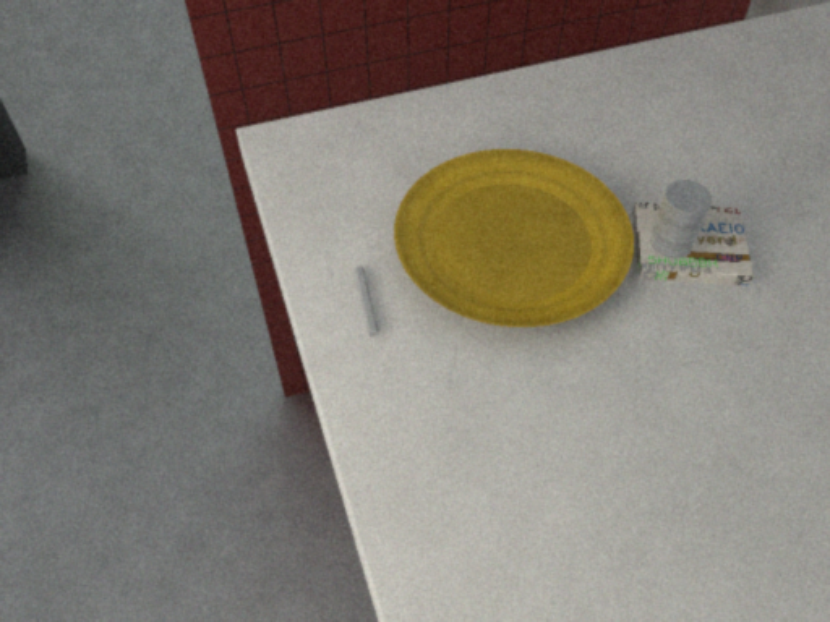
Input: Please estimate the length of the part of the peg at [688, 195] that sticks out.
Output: 4.6 centimetres
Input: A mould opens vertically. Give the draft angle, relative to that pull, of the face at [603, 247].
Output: 69 degrees
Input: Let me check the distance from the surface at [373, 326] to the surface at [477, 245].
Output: 10.2 centimetres
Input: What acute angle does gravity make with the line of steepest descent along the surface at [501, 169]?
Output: 69 degrees
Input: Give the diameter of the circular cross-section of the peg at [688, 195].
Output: 3.0 centimetres
